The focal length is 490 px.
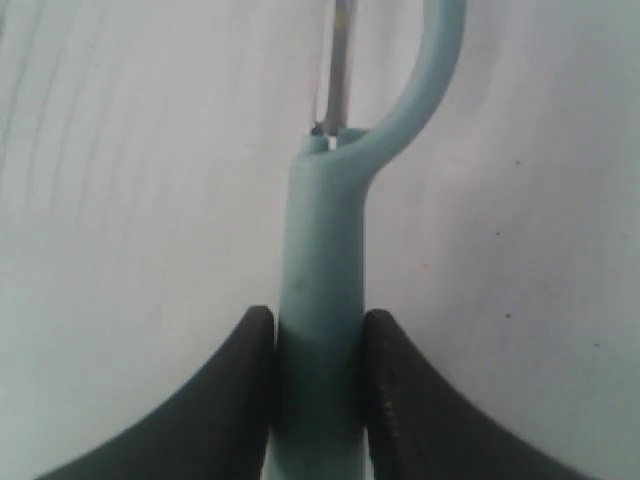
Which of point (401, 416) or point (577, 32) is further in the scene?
point (577, 32)

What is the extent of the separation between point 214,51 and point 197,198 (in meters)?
0.038

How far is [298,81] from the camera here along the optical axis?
12.5 cm

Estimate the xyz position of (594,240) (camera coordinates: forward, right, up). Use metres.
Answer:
(0.132, 0.073, -0.006)

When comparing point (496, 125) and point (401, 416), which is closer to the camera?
point (401, 416)

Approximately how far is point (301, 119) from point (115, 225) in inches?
2.29

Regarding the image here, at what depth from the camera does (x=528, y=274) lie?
0.442 feet

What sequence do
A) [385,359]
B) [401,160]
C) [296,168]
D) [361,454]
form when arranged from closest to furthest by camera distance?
[361,454], [385,359], [296,168], [401,160]

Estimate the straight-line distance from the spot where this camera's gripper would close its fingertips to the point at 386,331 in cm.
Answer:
2.8

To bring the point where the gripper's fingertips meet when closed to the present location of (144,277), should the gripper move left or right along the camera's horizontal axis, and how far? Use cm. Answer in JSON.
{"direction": "left", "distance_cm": 5.0}

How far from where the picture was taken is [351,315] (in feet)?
0.333

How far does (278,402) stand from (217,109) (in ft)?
0.254

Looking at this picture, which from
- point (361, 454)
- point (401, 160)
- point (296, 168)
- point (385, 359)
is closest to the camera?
point (361, 454)

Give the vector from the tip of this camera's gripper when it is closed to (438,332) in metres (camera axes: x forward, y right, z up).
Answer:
(0.019, 0.032, 0.001)

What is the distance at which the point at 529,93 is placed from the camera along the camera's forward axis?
0.124m

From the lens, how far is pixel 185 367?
0.143 meters

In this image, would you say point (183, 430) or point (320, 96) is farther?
point (320, 96)

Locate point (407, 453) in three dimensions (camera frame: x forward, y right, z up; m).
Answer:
(0.061, 0.011, -0.029)

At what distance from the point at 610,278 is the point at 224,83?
0.115 meters

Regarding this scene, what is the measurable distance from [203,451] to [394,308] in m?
0.081

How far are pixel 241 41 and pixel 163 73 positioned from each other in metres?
0.021

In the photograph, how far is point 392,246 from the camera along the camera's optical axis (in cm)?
13.4

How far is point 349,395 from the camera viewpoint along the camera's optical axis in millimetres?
79

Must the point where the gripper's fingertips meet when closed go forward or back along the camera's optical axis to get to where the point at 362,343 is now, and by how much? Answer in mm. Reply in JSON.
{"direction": "back", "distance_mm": 21}

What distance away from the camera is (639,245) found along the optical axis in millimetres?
132

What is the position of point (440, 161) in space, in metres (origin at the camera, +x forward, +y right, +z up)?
(0.129, 0.032, 0.015)

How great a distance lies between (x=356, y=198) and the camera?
0.347 ft
